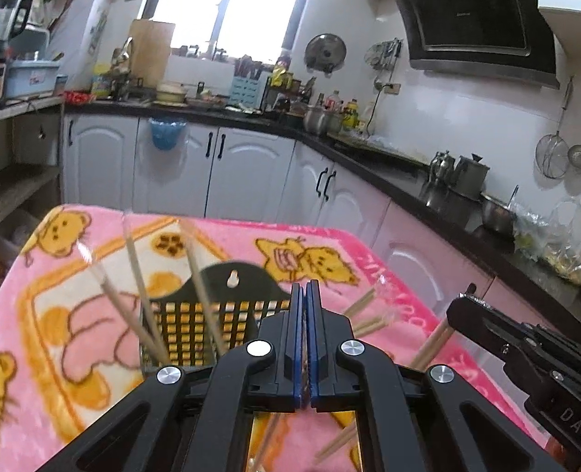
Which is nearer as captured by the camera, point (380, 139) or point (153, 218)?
point (153, 218)

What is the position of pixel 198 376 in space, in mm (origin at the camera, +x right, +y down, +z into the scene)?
(-27, 41, 73)

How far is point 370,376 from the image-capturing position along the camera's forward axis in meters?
0.065

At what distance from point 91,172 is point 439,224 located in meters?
1.508

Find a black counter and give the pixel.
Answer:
(439, 190)

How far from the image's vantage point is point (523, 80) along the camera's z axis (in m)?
0.717

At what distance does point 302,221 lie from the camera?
1.315 meters

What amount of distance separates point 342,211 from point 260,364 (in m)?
0.965

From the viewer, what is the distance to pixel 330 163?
111.1 centimetres

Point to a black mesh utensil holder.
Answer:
(208, 315)

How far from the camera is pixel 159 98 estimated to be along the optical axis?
1390 mm

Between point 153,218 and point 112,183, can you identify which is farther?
point 112,183

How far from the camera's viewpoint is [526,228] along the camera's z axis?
1.507 ft

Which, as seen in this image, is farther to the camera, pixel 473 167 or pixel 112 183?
pixel 112 183

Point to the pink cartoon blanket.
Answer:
(46, 347)

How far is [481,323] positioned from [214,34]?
2.110m

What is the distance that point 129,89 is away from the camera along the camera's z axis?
4.494 ft

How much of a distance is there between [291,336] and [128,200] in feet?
4.977

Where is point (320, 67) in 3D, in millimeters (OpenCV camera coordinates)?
(204, -1182, 1749)

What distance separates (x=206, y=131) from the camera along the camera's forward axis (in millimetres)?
1282
